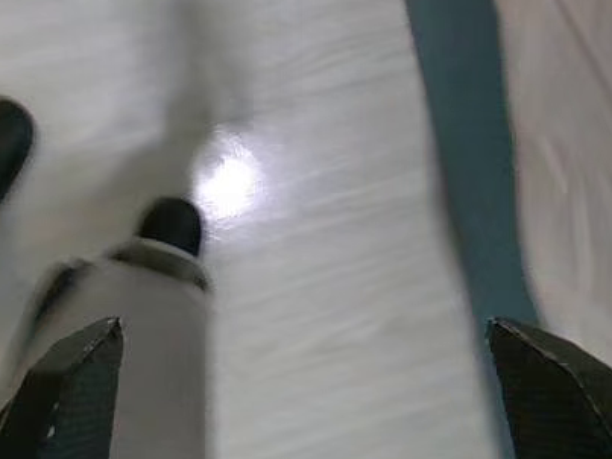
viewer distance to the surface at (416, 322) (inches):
27.2
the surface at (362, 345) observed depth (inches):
26.8
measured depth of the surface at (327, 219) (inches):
25.3
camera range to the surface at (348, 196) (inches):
25.3
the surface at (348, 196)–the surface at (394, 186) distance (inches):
2.0
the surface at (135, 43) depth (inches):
22.7
